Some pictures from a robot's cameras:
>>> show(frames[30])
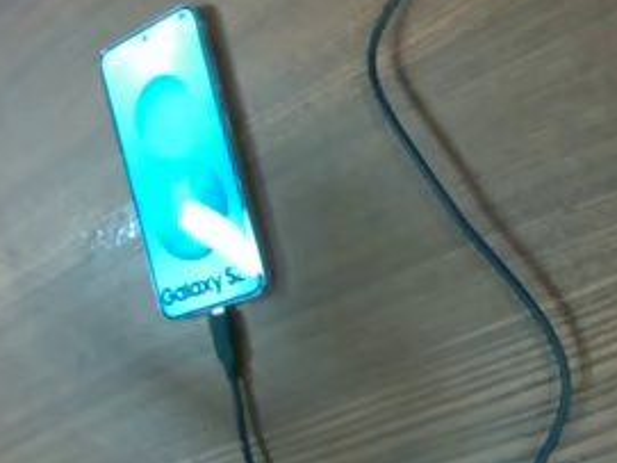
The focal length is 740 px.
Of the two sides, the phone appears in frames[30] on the left.
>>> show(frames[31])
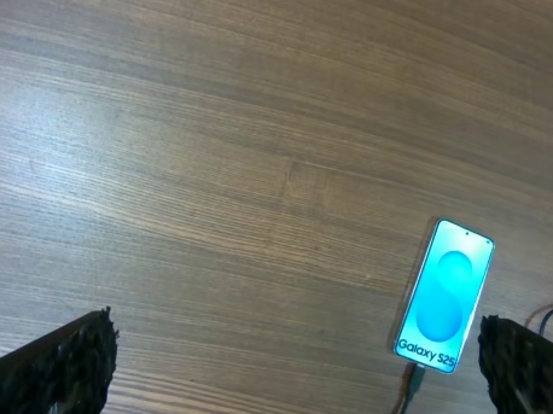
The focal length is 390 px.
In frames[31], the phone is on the right.
